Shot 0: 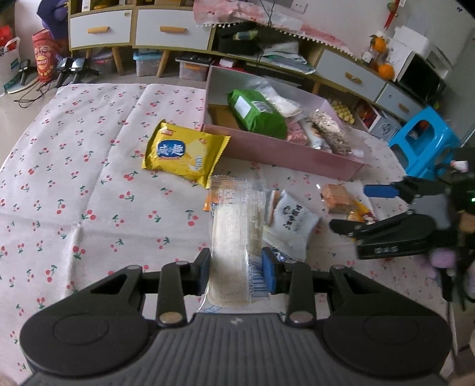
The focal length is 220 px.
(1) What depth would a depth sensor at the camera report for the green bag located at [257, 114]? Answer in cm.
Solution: approx. 28.5 cm
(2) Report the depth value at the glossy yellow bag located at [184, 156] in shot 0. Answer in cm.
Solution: approx. 23.7 cm
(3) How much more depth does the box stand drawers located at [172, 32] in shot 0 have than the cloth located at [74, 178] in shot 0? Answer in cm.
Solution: approx. 55.9 cm
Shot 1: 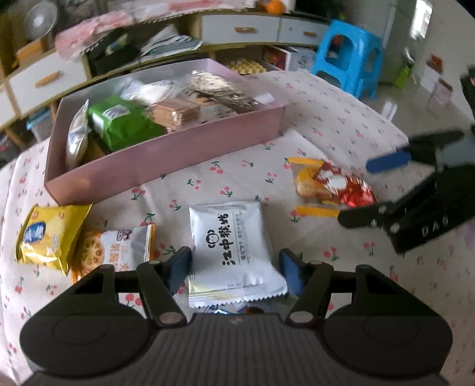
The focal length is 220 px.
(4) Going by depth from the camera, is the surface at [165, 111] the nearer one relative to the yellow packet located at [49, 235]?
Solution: no
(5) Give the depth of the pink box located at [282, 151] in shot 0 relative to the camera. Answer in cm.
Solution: approx. 28.0 cm
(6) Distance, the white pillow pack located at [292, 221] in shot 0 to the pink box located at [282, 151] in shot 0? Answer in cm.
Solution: approx. 9.9 cm
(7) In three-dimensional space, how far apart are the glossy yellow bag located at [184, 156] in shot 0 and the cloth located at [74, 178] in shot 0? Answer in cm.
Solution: approx. 13.9 cm
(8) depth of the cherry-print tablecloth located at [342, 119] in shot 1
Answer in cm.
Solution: approx. 30.0 cm
